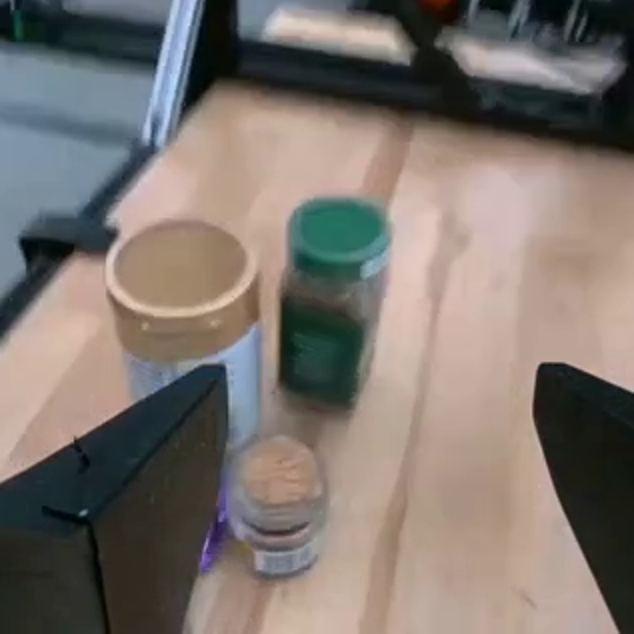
How broad is the green-lidded jar located at (335, 295), in cm? Digits only.
Answer:
4.3
How far off is the tan-lidded jar located at (183, 305) from whoever took this picture, in cm? Digits only.
Answer:
25.4
Roughly how far is the small cork-topped jar located at (281, 495) from the tan-lidded jar located at (183, 305) in the actual scene, in cm? Digits only.
Answer:
8.3
